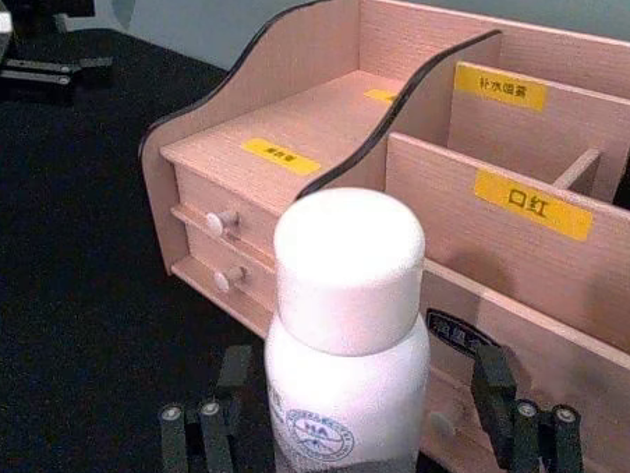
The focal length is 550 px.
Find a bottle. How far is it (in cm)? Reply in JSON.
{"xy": [346, 350], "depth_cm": 12.5}
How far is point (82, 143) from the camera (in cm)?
49.1
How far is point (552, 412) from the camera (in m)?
0.12
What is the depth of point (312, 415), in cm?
13.3
